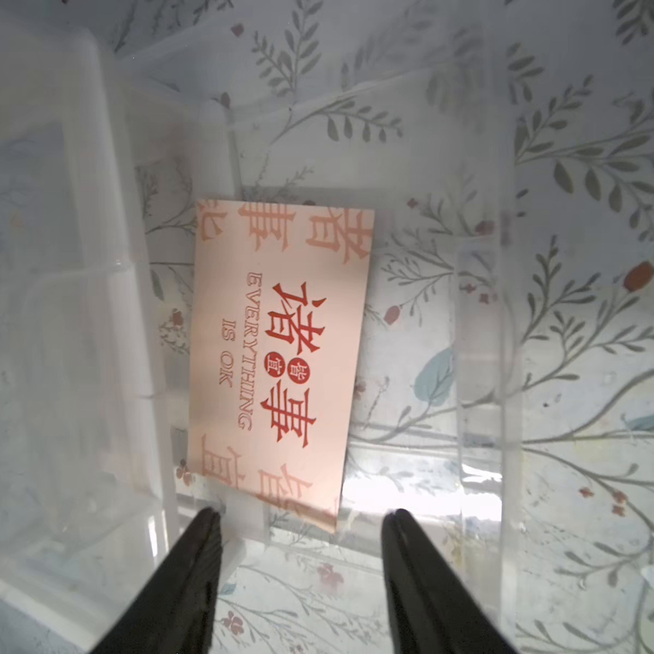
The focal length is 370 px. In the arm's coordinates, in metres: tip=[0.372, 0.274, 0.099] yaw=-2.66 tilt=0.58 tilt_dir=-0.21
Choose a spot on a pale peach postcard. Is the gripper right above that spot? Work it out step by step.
Pale peach postcard: at (281, 257)
Spot straight below the gripper: (391, 420)
Offset right in the picture ≈ -0.052 m
Offset up in the picture ≈ 0.070 m
Picture right, in the arm's axes = (cos(yaw), sin(yaw)) = (cos(-2.66), sin(-2.66)) = (-0.886, -0.463)
Picture up, in the arm's axes = (-sin(yaw), cos(yaw)) = (0.463, -0.886)
Move = offset right × picture right + offset up × picture up = -0.052 × (-0.886, -0.463) + 0.070 × (0.463, -0.886) = (0.078, -0.038) m
Target = tip + move = (0.372, 0.274) + (0.078, -0.038) = (0.450, 0.236) m
Distance to move = √(0.078² + (-0.038)²) = 0.087 m
Lined up (within 0.02 m)? 0.087 ≥ 0.02, so no
